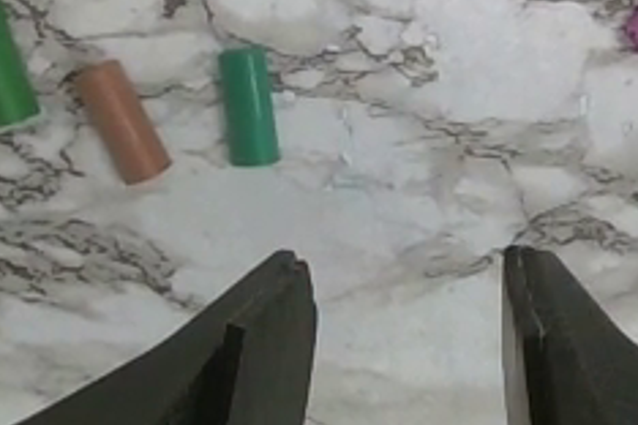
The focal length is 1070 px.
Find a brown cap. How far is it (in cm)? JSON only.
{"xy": [110, 99], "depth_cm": 26.1}
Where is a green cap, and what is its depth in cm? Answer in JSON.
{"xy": [244, 72], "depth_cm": 27.3}
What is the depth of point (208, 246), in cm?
28.1
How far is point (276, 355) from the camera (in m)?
0.119
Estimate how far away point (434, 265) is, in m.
0.307
